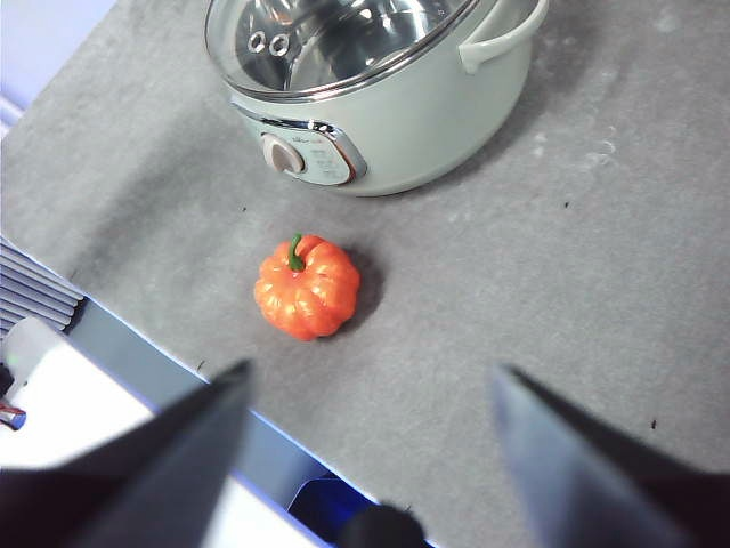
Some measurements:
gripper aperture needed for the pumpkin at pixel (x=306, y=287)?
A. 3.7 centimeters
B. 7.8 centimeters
B. 7.8 centimeters
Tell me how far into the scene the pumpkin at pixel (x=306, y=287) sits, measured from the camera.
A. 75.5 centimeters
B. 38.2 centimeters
B. 38.2 centimeters
